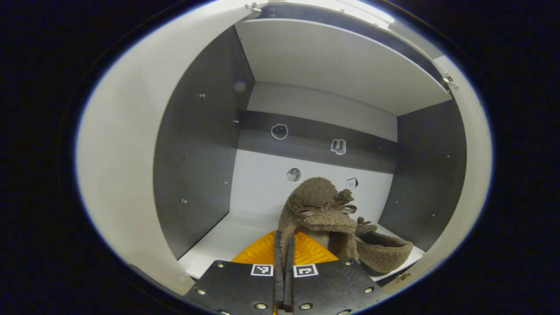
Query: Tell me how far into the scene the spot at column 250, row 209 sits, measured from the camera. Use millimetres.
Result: 377
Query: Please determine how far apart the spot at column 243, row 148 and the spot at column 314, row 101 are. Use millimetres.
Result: 246
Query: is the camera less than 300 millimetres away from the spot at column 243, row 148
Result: No.
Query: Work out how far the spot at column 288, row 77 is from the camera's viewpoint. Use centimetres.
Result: 31.9
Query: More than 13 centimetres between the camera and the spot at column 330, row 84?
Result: Yes.
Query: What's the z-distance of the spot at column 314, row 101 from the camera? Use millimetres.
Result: 354
